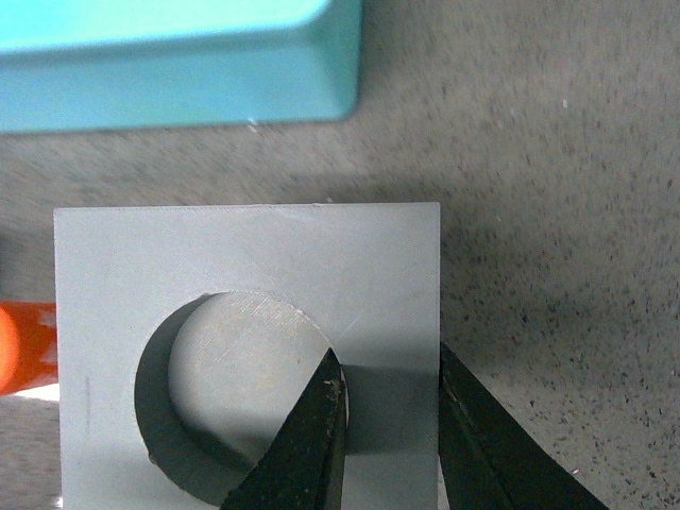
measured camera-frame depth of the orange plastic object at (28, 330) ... 0.194 m
